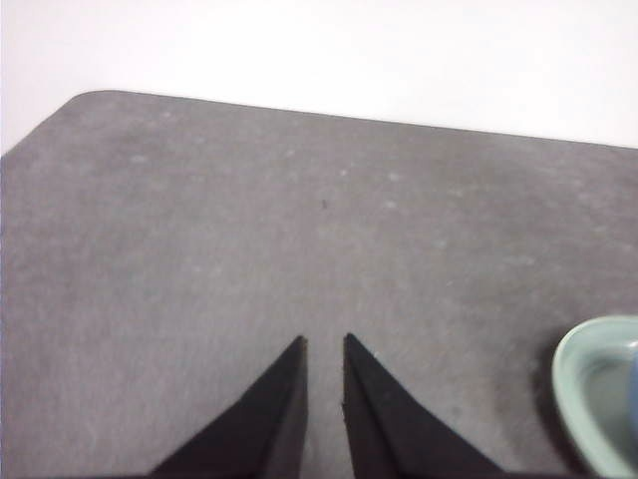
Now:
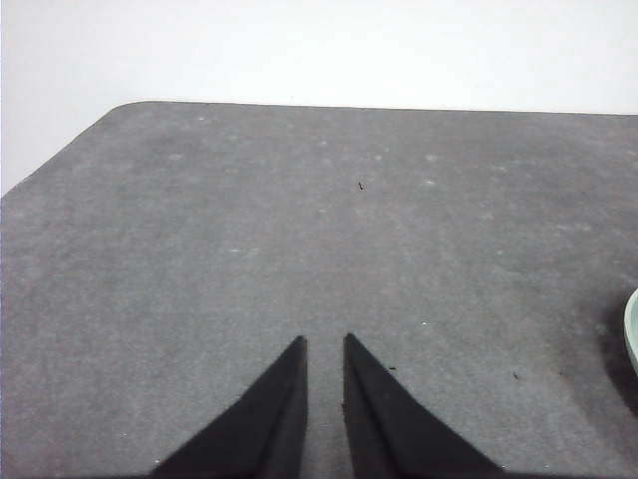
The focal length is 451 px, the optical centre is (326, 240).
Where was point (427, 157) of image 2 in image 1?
[389, 175]
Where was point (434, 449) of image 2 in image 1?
on the gripper
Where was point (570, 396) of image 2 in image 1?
[500, 432]
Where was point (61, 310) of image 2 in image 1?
[18, 329]
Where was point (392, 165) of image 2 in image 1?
[356, 182]
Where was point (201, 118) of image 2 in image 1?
[168, 114]
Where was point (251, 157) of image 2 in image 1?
[218, 164]
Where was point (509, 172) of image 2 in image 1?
[465, 197]
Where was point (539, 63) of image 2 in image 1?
[502, 87]
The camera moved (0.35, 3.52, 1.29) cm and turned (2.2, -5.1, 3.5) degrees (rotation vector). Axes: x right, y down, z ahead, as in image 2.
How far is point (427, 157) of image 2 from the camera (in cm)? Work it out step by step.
In image 1: (389, 175)
Lens distortion: small
Corrected for the turn = (389, 175) rotated by (-2.2, 5.1, -3.5) degrees = (426, 187)
Disparity in y = 187 − 157 = 30 px
Pixels from centre = 187 − 240 = -53 px
Depth = (focal length × move down − pixels from centre × move ahead) / disparity = (451 × 3.52 − (-53) × 1.29) / 30 = (1587.52 − (-68.37)) / 30 = 1655.89 / 30 = 55.2 cm
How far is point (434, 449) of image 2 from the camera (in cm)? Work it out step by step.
In image 1: it moves with the camera, so can't triangulate
Estimated depth ≈ 7.1 cm
